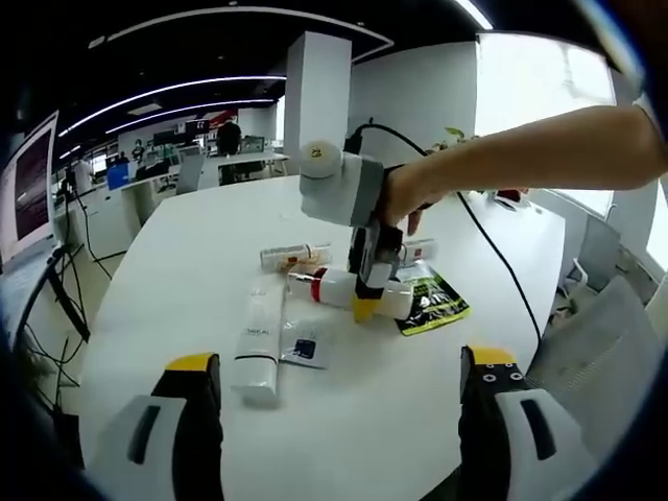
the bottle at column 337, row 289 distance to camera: 0.275 m.
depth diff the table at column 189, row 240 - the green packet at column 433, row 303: 0.138 m.
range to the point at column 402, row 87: 2.412 m.
